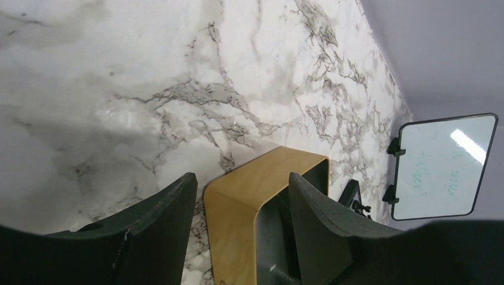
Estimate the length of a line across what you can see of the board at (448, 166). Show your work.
Actual span ~ 21.2 cm
Opposite edges: (396, 162), (484, 170)
Apparent span = sqrt((484 - 396)**2 + (170 - 162)**2) = 88 px
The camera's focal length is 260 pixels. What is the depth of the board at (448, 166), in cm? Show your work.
Depth = focal length * actual span / apparent span = 260 * 21.2 / 88 = 62.6 cm
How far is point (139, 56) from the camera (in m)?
0.143
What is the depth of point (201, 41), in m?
0.172
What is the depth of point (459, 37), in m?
0.389
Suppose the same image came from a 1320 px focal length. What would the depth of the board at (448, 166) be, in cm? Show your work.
Depth = focal length * actual span / apparent span = 1320 * 21.2 / 88 = 318.0 cm
